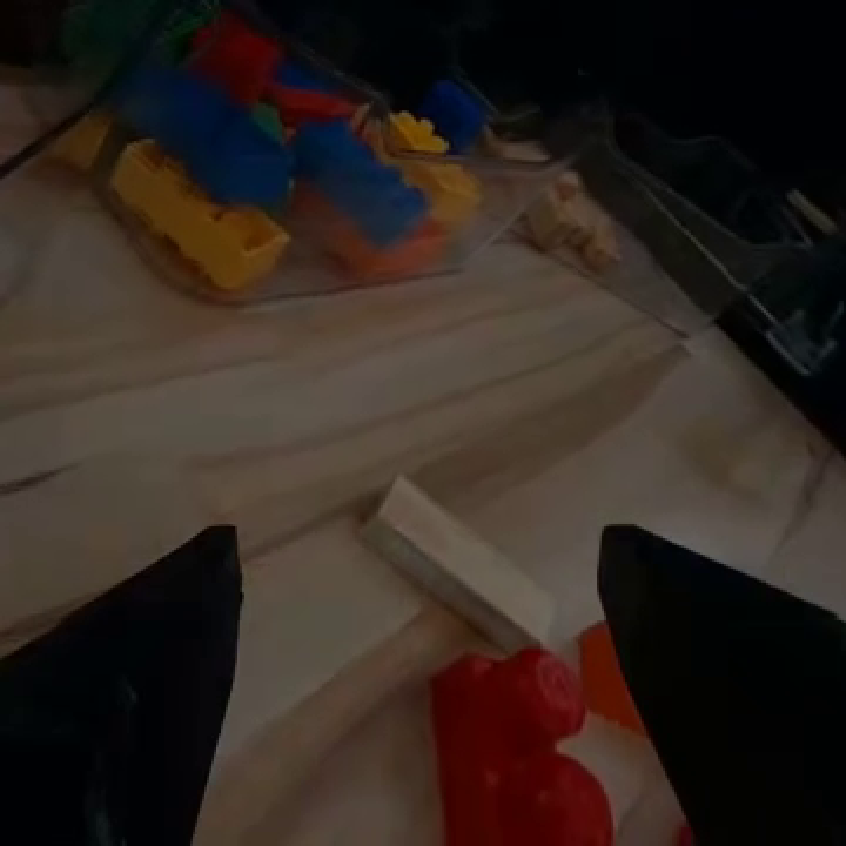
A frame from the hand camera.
In the camera image, which side of the tan bar located at (x=459, y=565) is the hand on: right or left? Answer in JSON.
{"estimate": "left"}
Answer down or up: on screen, which way is the tan bar located at (x=459, y=565) from the red brick located at (x=518, y=741)? Answer in JSON.
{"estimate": "up"}
Suppose the gripper doesn't move. Would the red brick located at (x=518, y=741) need to move left to come in line with it? Answer in JSON.
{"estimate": true}
